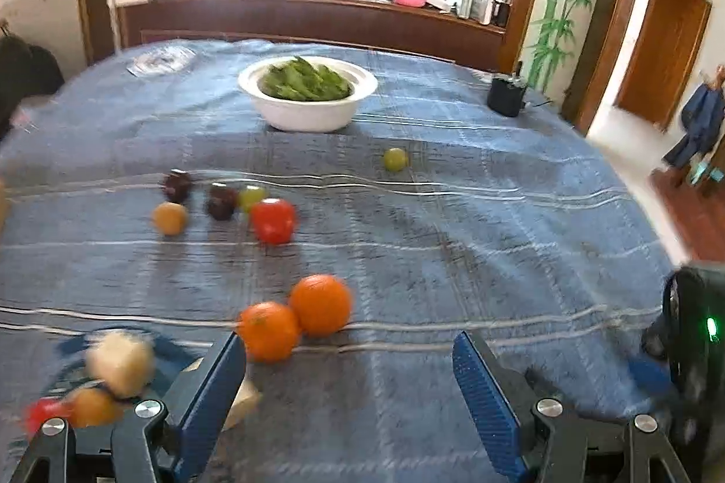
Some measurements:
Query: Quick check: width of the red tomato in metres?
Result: ~0.036 meters
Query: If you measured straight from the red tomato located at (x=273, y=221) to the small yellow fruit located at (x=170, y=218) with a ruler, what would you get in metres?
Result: ~0.087 meters
